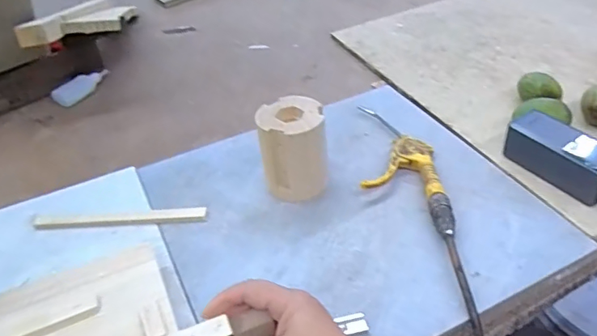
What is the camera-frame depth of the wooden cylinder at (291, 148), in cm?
59.7
